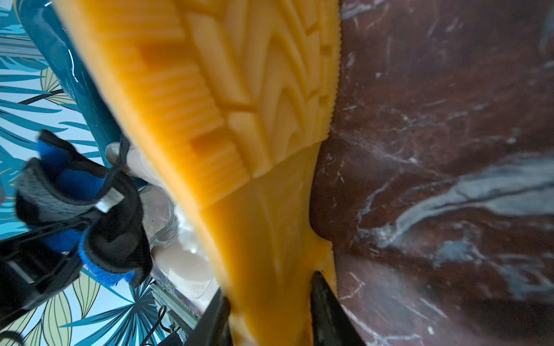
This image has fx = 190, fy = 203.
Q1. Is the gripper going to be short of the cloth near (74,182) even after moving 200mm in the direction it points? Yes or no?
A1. No.

